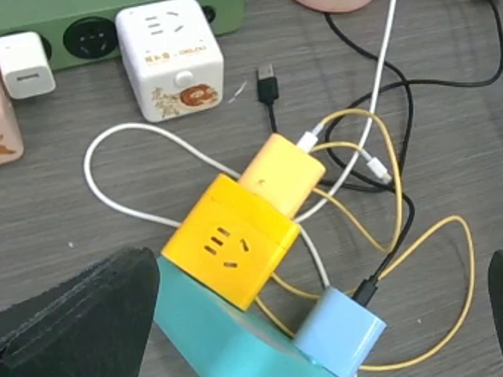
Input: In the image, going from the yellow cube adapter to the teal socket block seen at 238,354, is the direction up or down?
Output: down
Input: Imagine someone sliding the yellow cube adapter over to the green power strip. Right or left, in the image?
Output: left
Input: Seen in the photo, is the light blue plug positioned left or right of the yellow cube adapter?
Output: right
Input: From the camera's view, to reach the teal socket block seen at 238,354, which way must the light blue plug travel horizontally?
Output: left
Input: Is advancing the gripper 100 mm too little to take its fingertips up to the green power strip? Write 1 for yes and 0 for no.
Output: 1
